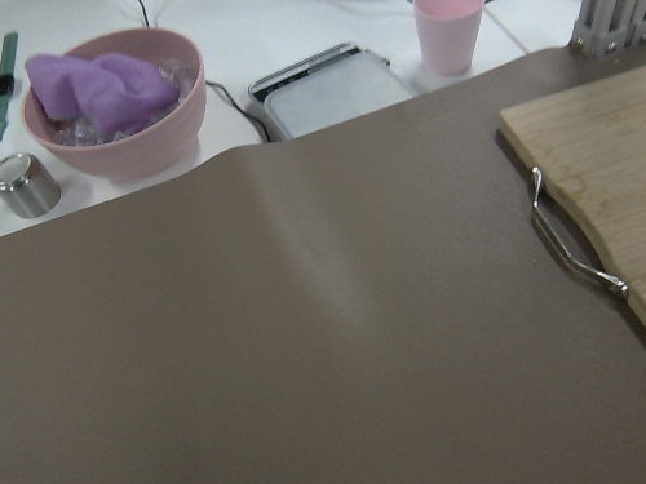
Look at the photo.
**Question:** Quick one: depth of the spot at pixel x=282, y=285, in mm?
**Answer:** 434 mm

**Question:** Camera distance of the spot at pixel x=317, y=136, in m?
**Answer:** 0.519 m

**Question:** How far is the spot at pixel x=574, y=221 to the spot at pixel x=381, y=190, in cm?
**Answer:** 14.0 cm

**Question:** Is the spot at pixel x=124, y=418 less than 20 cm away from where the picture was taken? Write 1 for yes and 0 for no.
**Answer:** 0

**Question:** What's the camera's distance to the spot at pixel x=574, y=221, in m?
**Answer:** 0.430 m

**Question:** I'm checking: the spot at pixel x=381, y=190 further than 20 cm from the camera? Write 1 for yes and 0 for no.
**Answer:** 1

